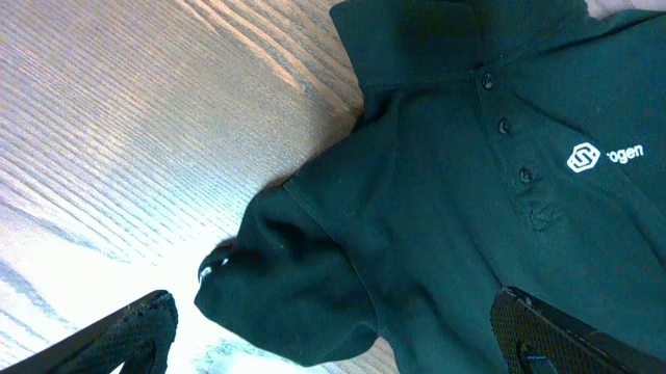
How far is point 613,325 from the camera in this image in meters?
0.250

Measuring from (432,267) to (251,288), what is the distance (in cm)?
13.6

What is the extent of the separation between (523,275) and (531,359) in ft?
0.663

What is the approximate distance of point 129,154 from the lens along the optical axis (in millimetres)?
252

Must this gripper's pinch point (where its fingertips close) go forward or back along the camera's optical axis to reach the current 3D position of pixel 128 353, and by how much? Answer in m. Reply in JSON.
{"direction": "back", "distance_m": 0.022}

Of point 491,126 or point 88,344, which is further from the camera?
point 491,126

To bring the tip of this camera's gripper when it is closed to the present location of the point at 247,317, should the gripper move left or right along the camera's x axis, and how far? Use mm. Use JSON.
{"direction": "left", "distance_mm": 65}

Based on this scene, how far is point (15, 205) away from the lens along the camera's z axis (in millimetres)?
245

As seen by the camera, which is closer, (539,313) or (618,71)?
(539,313)

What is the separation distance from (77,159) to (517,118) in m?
0.330

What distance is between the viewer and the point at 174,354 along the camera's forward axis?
261 millimetres

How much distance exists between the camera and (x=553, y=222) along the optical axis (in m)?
0.244

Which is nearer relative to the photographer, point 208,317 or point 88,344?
point 88,344

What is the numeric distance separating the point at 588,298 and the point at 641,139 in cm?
12.5

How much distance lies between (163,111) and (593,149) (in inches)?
12.70

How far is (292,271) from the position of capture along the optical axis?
24.9cm

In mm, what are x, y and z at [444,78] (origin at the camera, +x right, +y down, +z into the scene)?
(84, -84, 259)

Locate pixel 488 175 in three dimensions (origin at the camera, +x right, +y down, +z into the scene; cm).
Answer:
(11.5, -1.0, 25.4)

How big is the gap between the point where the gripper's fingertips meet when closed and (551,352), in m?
0.053

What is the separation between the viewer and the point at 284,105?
0.263 metres

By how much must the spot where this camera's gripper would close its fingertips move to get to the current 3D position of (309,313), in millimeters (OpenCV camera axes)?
(-19, 60, 157)

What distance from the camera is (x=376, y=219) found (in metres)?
0.259

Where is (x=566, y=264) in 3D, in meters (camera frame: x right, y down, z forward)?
(0.170, 0.057, 0.247)

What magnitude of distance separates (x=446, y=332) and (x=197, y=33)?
0.296 m

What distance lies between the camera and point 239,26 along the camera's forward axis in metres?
0.257
